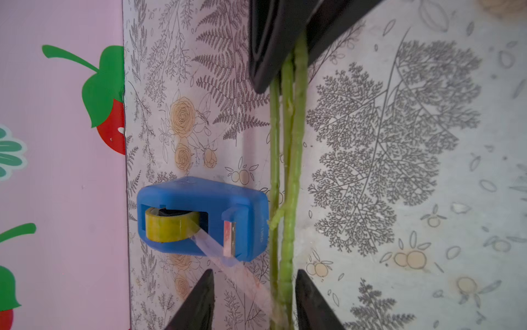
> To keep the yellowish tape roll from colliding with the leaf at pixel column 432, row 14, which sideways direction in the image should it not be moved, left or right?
Right.
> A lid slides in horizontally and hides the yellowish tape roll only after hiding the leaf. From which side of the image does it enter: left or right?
Right.
